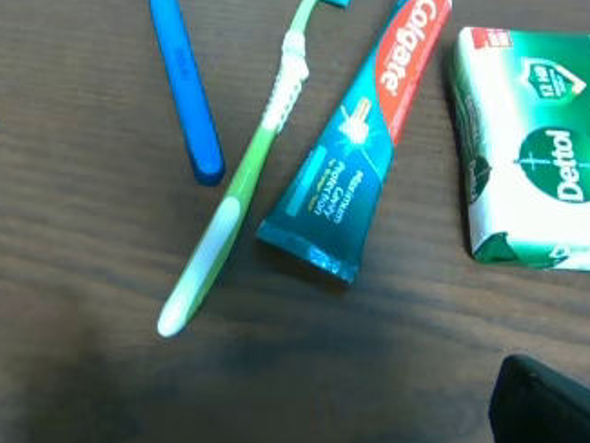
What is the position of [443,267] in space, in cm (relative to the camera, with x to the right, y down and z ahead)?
(4.8, 1.5, 20.8)

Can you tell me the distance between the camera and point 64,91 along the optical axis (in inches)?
8.51

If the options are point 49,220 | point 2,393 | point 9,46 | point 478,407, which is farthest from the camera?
point 9,46

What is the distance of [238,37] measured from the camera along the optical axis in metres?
0.240

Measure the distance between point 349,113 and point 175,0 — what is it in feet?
0.284

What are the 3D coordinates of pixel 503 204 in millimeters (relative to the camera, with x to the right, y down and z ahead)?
(63, -6, 193)

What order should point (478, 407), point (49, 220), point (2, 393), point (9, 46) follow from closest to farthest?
point (478, 407)
point (2, 393)
point (49, 220)
point (9, 46)

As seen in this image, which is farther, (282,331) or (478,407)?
(282,331)

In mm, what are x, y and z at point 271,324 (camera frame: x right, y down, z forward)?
(-8, 32, 190)

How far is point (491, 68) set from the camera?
0.215m

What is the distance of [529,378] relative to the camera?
88mm

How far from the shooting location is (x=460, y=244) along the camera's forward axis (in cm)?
21.3

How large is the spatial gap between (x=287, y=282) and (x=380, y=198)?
4.7 centimetres

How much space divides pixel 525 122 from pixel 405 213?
0.157 ft

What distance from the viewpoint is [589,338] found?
0.204 metres

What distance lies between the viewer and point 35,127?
20.7cm

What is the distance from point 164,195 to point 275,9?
10.1 cm

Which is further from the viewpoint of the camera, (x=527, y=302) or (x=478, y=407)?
(x=527, y=302)

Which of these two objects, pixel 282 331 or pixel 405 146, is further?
pixel 405 146

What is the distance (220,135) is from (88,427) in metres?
0.110

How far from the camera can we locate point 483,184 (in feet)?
0.654

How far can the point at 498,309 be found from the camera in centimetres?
20.4

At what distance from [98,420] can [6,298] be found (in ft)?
0.162
